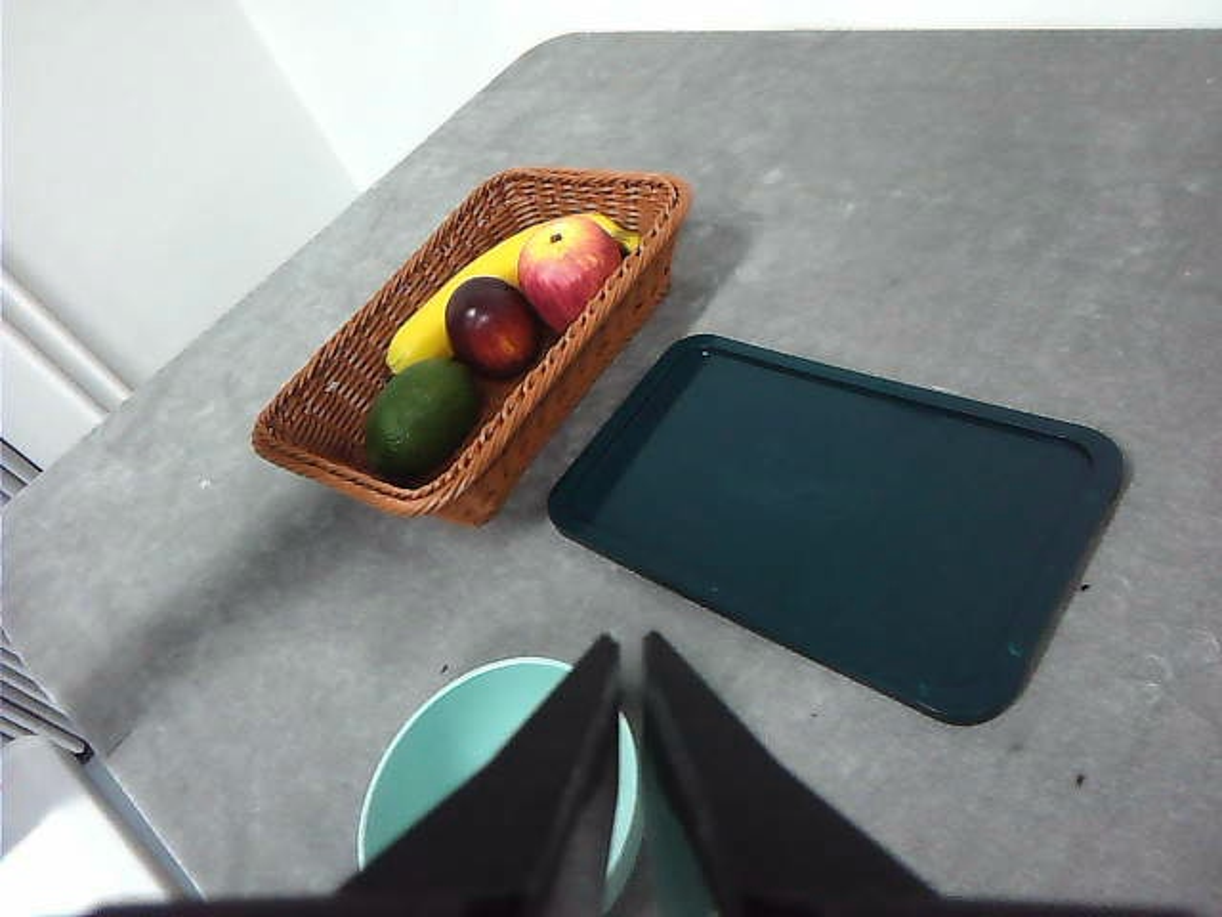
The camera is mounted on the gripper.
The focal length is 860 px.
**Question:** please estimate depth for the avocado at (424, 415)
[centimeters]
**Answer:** 51.6 centimeters

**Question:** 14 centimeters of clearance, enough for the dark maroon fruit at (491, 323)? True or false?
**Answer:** true

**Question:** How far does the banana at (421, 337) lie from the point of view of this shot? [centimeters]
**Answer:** 57.8 centimeters

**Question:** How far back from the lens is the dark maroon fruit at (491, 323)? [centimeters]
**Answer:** 54.3 centimeters

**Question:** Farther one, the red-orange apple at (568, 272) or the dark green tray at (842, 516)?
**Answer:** the red-orange apple

